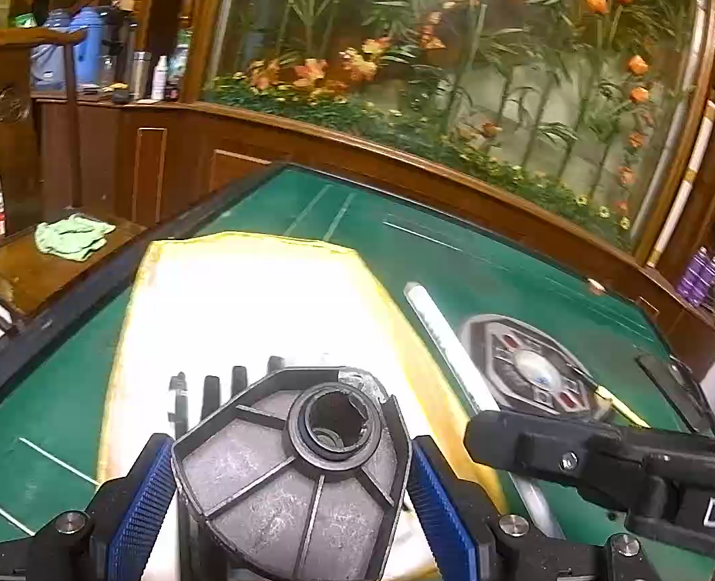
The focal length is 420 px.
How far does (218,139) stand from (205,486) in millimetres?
1472

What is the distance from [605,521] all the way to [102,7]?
2077mm

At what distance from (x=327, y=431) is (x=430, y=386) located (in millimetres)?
160

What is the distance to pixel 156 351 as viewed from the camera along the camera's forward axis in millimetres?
248

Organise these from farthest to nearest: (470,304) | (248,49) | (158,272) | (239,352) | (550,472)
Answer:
(248,49) > (470,304) > (158,272) > (239,352) > (550,472)

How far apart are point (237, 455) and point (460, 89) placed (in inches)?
57.28

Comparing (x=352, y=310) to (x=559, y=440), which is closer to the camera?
(x=559, y=440)

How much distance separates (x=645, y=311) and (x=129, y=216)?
166.6cm

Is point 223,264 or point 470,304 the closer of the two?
point 223,264

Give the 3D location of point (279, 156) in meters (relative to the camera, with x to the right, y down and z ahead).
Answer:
(-0.256, -0.469, 1.373)

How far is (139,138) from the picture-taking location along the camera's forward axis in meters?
1.276

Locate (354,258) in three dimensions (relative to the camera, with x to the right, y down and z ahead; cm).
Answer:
(-0.3, -2.9, 37.5)

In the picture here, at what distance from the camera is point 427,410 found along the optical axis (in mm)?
254

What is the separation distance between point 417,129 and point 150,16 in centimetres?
106.1

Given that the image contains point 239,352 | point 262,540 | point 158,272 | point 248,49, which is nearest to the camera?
point 262,540

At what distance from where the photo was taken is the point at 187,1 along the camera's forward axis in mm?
1228

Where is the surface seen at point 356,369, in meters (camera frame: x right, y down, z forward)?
(0.000, 0.023, 0.119)

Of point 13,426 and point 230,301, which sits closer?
point 13,426

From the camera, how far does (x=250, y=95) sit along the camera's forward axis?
1.326 m

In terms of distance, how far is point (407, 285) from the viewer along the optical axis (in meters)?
0.461

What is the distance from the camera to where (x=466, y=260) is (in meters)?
0.602

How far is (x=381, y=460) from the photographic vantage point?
0.103 metres

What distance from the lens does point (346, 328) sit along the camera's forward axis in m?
0.339
